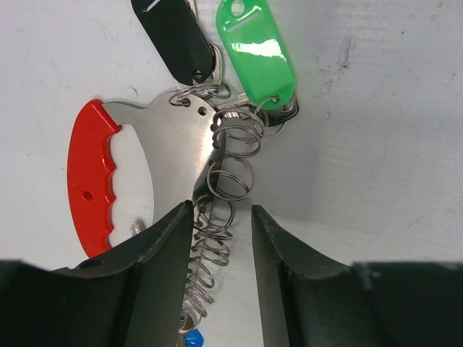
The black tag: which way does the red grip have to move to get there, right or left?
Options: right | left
right
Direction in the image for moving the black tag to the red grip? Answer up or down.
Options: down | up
down
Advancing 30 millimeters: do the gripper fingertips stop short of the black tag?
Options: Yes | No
Yes
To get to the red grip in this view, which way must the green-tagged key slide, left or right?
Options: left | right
left
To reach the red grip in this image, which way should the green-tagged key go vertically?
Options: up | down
down
